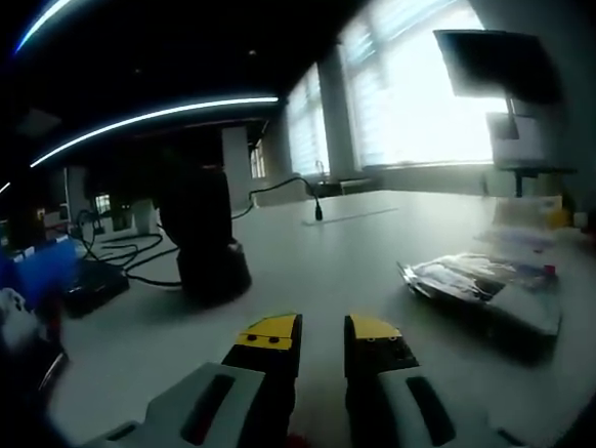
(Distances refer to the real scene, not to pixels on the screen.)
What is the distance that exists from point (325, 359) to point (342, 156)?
2622mm

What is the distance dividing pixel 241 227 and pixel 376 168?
1.663 meters

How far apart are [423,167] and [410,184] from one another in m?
0.204

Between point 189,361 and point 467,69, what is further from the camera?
point 467,69

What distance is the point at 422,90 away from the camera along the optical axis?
1236mm

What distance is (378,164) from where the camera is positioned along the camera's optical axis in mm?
1979

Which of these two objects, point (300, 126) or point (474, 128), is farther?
point (300, 126)

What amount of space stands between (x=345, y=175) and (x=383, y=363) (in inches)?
103.37

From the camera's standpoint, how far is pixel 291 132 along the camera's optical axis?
4.136 meters

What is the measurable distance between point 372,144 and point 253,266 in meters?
2.039

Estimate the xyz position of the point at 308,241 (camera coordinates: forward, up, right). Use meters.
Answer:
(0.458, -0.037, 0.023)

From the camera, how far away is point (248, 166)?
16.657ft

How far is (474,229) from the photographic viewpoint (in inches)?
12.91

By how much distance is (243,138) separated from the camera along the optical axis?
4.955 m

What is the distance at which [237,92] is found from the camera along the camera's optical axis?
10.601ft

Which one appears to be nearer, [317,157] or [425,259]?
[425,259]

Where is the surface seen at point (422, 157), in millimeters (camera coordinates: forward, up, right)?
(1446, 529, 972)

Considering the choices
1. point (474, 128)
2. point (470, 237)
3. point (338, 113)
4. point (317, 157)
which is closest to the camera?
point (470, 237)

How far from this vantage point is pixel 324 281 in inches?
10.11

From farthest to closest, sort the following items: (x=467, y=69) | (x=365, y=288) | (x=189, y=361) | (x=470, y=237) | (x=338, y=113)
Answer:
(x=338, y=113)
(x=467, y=69)
(x=470, y=237)
(x=365, y=288)
(x=189, y=361)

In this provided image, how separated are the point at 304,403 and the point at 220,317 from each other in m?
0.136

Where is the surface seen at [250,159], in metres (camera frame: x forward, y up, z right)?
(5.113, 1.586, -1.193)

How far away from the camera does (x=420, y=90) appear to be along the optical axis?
4.123 ft
